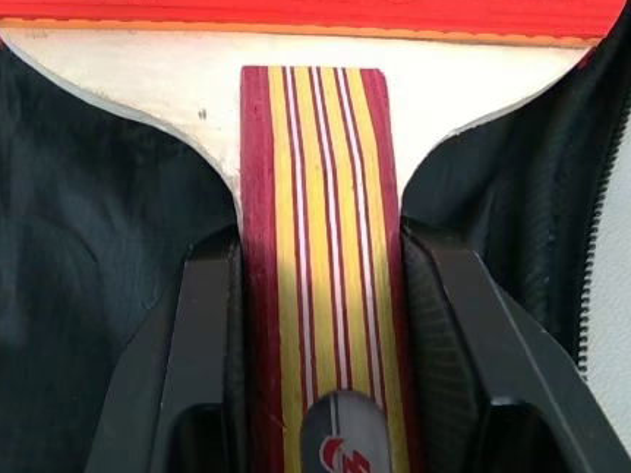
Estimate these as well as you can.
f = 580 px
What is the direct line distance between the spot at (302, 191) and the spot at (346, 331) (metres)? 0.022 m.
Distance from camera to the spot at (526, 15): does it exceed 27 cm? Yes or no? No.
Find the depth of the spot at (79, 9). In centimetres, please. 9.6 cm.
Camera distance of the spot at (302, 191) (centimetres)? 8.7 cm.
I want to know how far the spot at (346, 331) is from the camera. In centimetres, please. 8.0 cm.
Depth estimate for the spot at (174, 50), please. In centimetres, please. 9.9 cm.
